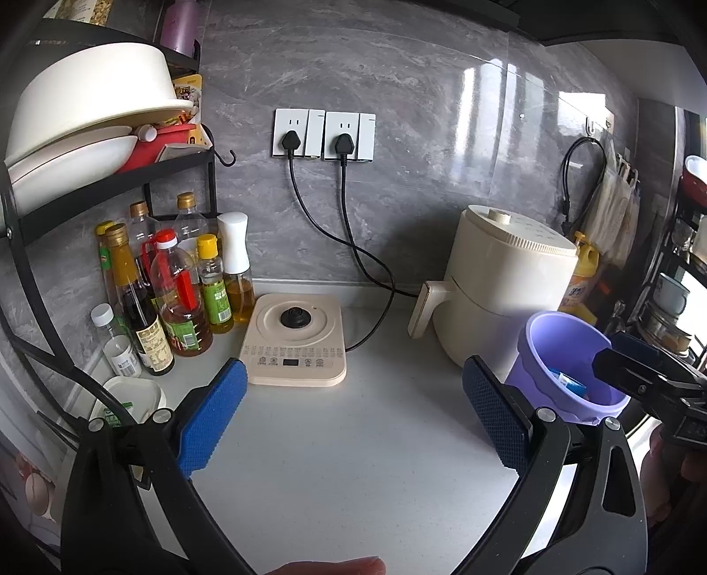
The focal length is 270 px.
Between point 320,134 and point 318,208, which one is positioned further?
point 318,208

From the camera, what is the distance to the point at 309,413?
35.2 centimetres

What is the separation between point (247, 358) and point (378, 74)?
1.720ft

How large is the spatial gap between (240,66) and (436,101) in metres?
0.36

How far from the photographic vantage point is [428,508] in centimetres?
23.4

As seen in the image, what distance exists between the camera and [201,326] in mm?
408

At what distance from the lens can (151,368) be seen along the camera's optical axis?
33.9 cm

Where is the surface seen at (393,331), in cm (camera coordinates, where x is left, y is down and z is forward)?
(-8.0, 9.4, 52.8)

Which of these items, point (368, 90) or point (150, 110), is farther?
point (368, 90)

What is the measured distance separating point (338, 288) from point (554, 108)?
662 millimetres

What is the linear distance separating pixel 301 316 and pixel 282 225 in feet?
0.57

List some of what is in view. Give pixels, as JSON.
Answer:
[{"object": "black dish rack", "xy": [118, 191]}]

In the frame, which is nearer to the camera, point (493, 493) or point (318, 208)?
point (493, 493)

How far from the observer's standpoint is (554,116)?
0.40 meters

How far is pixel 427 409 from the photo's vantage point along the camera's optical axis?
371 millimetres

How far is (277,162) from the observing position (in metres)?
0.44

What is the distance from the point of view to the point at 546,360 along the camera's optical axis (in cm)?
35.1

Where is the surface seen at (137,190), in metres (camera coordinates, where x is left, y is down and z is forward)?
(0.423, -0.184, 0.387)
